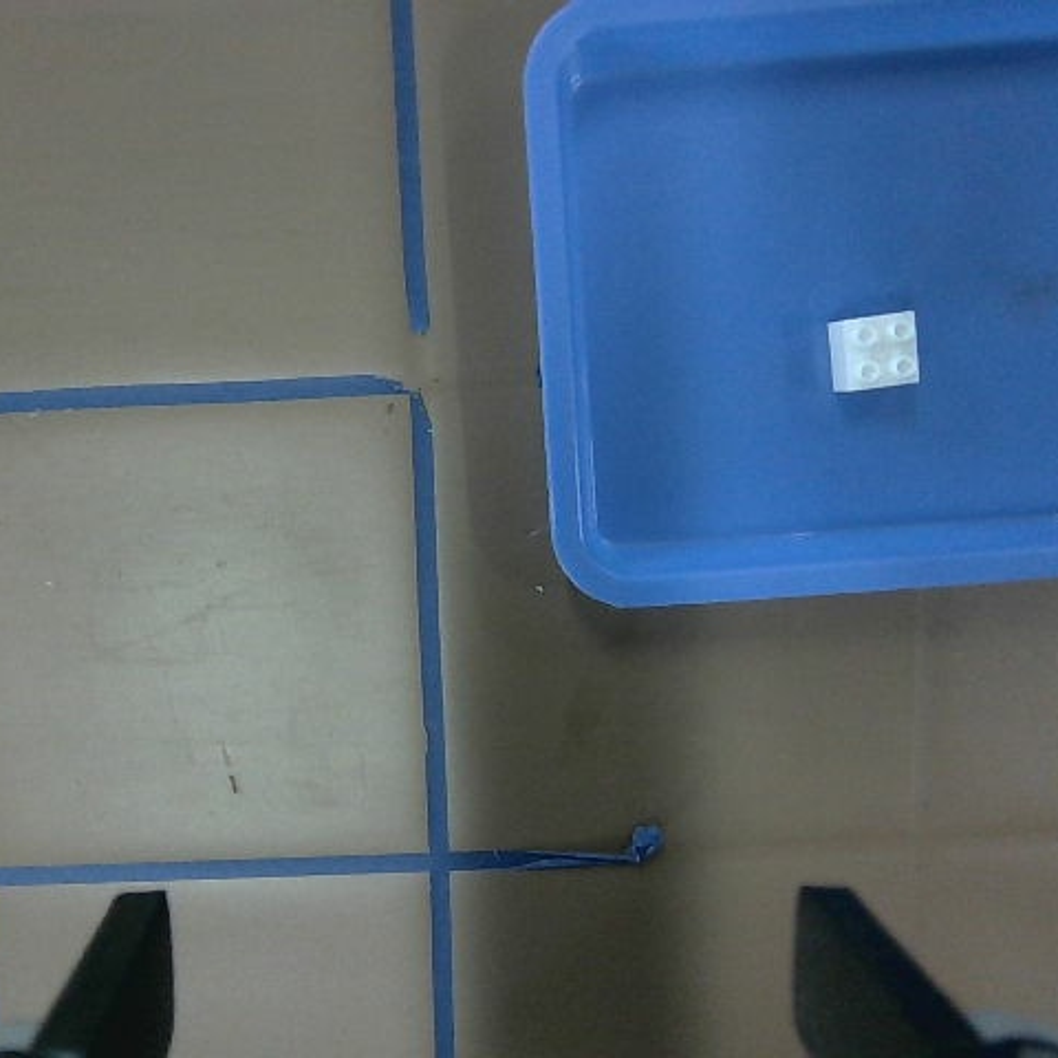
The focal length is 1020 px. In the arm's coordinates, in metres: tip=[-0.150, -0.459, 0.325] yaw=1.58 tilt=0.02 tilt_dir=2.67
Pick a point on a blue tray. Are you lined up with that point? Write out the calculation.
Blue tray: at (763, 170)
Spot straight below the gripper: (433, 584)
Error right in the image ≈ 0.157 m
Error up in the image ≈ 0.191 m
Image right, in the arm's axes = (cos(yaw), sin(yaw)) = (cos(1.58), sin(1.58)) = (-0.009, 1.000)
Image up, in the arm's axes = (-sin(yaw), cos(yaw)) = (-1.000, -0.009)
Move = error right * image right + error up * image up = 0.157 * (-0.009, 1.000) + 0.191 * (-1.000, -0.009) = (-0.192, 0.155) m
New position = tip + move = (-0.150, -0.459) + (-0.192, 0.155) = (-0.342, -0.304) m
Length of the move = sqrt((-0.192)^2 + 0.155^2) = 0.247 m
Lined up (within 0.02 m)? 0.247 >= 0.02, so no
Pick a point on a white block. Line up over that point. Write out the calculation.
White block: at (871, 347)
Spot straight below the gripper: (433, 584)
Error right in the image ≈ 0.199 m
Error up in the image ≈ 0.107 m
Image right, in the arm's axes = (cos(yaw), sin(yaw)) = (cos(1.58), sin(1.58)) = (-0.009, 1.000)
Image up, in the arm's axes = (-sin(yaw), cos(yaw)) = (-1.000, -0.009)
Move = error right * image right + error up * image up = 0.199 * (-0.009, 1.000) + 0.107 * (-1.000, -0.009) = (-0.109, 0.198) m
New position = tip + move = (-0.150, -0.459) + (-0.109, 0.198) = (-0.259, -0.261) m
Length of the move = sqrt((-0.109)^2 + 0.198^2) = 0.226 m
Lined up before the move (within 0.02 m)? 0.226 >= 0.02, so no
